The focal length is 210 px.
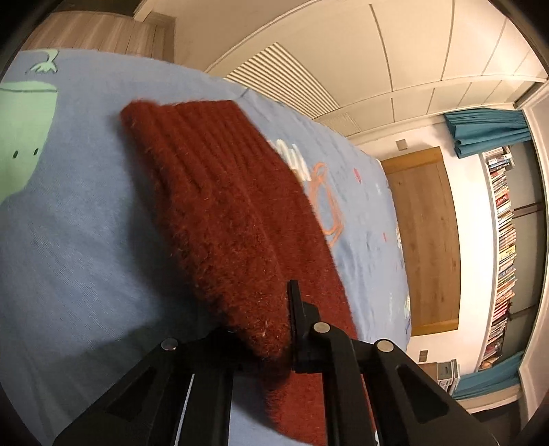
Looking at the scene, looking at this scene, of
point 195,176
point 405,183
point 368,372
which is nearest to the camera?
point 368,372

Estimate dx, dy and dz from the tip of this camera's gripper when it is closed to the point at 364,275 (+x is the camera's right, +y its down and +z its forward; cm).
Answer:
(16.5, 4.9, 23.3)

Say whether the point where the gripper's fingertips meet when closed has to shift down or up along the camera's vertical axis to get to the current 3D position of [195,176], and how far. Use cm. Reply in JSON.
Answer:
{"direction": "up", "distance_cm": 6.0}

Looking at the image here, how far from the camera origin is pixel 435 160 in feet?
3.777

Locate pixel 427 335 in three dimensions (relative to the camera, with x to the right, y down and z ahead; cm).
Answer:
(141.3, 97.2, 141.6)

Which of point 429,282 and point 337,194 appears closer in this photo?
point 337,194

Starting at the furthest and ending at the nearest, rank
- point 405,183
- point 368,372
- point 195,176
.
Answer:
point 405,183, point 195,176, point 368,372

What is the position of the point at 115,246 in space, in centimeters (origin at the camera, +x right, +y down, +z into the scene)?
(-7.8, 0.8, 8.2)

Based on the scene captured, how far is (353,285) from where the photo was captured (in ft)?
1.010

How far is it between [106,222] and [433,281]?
187.6cm

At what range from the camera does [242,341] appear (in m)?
0.073

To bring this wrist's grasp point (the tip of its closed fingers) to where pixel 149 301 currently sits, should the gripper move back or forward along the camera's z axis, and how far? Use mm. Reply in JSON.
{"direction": "back", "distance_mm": 40}

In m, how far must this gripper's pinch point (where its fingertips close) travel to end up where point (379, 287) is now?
0.442

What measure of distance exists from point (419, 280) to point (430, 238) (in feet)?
1.155

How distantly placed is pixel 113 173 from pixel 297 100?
76.8 centimetres

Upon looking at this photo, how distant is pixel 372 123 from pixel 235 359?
1493 millimetres

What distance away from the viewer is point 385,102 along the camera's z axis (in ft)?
2.718

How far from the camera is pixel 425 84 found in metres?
0.614

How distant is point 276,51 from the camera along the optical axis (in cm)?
38.3

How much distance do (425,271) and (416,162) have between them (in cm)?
83.8

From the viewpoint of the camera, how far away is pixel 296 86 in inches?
23.00

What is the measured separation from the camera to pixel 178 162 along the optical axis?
0.092 m

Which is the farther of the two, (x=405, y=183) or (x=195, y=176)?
(x=405, y=183)

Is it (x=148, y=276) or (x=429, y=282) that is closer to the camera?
(x=148, y=276)

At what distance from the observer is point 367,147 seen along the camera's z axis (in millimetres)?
1485

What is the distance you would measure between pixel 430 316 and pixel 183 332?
1.991 metres

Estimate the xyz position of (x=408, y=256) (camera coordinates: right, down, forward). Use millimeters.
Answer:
(1037, 204, 1414)
